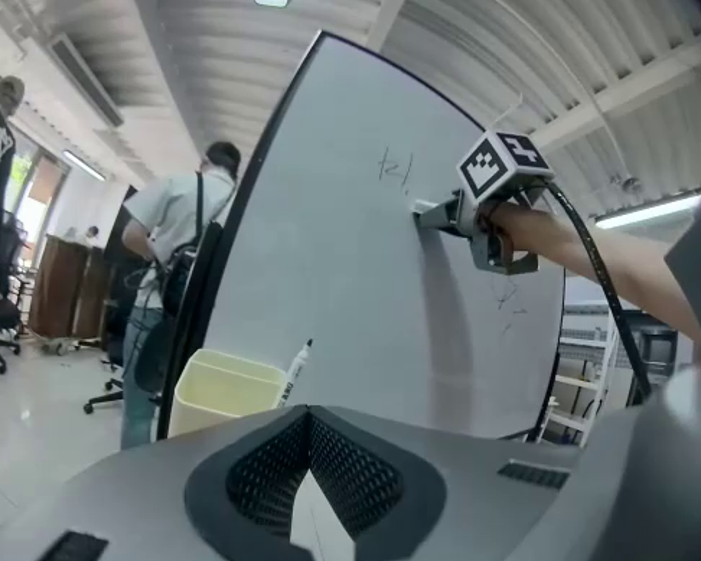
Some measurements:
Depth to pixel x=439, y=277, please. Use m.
Roughly 0.422 metres
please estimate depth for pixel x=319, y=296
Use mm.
Roughly 318 millimetres
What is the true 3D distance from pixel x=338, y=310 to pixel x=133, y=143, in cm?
Roughly 441.1 centimetres
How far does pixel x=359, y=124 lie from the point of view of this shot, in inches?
Roughly 15.0 inches
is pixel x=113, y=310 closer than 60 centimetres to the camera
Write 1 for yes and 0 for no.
0
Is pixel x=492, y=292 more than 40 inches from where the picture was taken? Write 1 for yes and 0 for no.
0
